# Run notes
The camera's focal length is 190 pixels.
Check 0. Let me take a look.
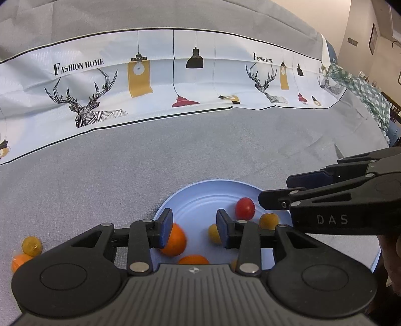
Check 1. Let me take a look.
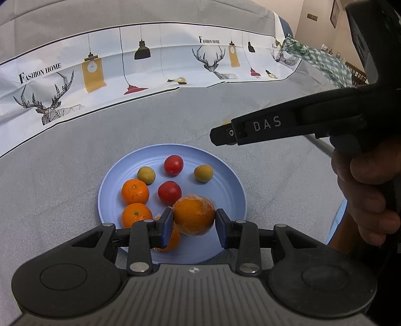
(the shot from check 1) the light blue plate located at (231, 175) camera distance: 0.282m.
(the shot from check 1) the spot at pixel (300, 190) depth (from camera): 0.305m.
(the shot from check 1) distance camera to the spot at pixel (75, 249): 0.063m.
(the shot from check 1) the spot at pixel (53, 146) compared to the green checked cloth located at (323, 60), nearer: The spot at pixel (53, 146).
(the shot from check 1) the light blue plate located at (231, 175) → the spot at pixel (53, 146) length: 0.344m.
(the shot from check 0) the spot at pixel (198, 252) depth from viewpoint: 0.205m.
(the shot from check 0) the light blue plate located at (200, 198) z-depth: 0.255m.
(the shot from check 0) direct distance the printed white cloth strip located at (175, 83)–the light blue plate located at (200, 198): 0.384m.
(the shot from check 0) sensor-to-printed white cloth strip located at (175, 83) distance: 0.500m.
